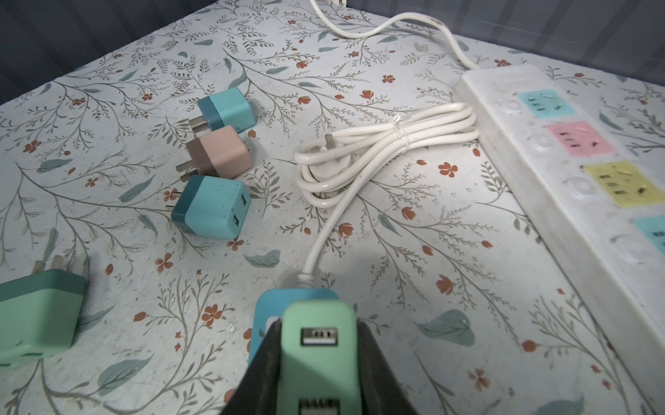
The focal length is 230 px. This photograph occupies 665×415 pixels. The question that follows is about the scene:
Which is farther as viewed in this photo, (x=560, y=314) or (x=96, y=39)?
(x=96, y=39)

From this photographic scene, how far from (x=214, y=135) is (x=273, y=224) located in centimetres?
9.6

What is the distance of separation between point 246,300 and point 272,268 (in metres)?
0.026

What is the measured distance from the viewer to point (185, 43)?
36.9 cm

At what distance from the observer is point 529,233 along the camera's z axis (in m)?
0.176

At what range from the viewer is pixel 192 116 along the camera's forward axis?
0.891 ft

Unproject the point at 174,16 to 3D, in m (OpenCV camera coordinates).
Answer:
(-0.278, -0.332, 0.443)

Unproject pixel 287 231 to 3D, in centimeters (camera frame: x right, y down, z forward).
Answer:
(-2.6, 2.2, 18.7)

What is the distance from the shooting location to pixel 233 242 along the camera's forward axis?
185 mm

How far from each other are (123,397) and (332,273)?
142mm

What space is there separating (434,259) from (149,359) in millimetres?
199

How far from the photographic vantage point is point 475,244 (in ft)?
0.569

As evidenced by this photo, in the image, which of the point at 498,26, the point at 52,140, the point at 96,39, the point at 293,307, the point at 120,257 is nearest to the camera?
the point at 293,307

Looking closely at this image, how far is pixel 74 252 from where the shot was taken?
0.618 feet

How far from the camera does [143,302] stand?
165mm

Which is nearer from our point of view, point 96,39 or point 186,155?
point 186,155

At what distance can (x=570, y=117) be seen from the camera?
19.4 cm
